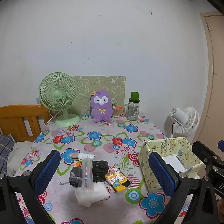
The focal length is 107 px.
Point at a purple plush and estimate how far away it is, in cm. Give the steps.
Pixel: (102, 107)
Edges: (90, 107), (111, 105)
Size in the image = sqrt((111 - 90)**2 + (107 - 105)**2) = 21 px
Physical size ~ 13.8 cm
Depth = focal length * physical size / size in the image = 107 * 13.8 / 21 = 70.3 cm
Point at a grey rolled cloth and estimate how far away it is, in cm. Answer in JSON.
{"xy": [76, 177], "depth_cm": 25.5}
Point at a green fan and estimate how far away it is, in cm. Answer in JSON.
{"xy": [59, 98], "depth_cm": 50.2}
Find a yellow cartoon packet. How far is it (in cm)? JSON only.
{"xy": [117, 179], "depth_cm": 27.2}
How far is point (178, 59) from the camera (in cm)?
65.8
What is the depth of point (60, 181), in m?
0.285
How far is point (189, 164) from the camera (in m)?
0.273
